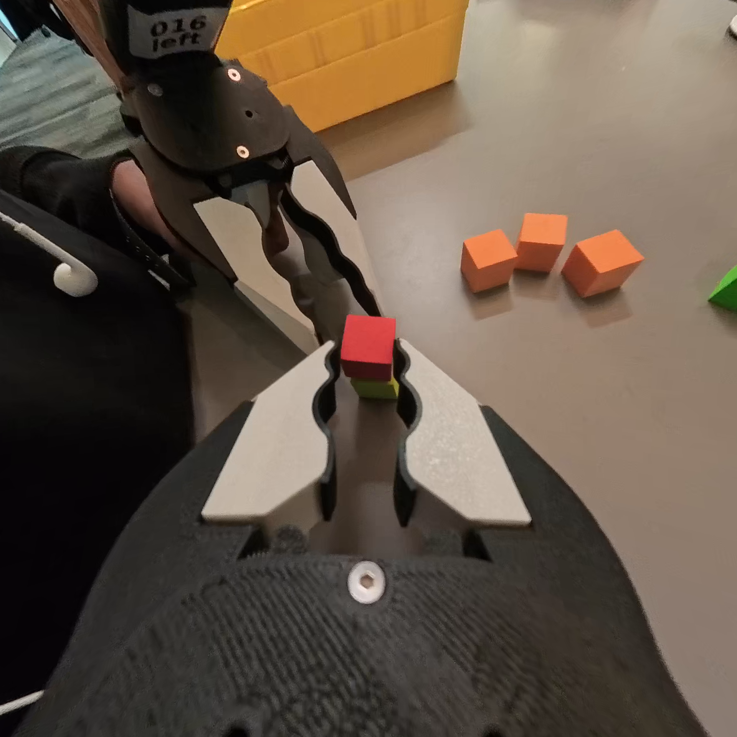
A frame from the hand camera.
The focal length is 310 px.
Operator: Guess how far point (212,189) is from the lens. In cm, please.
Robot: 16.2 centimeters.
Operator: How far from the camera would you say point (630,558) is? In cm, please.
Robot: 14.2 centimeters.
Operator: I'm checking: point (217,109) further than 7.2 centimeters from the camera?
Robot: Yep.
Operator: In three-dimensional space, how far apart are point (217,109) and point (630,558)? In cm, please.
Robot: 29.2 centimeters.
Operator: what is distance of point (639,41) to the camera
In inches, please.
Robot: 11.5 inches.
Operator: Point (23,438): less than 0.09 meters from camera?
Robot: Nope.
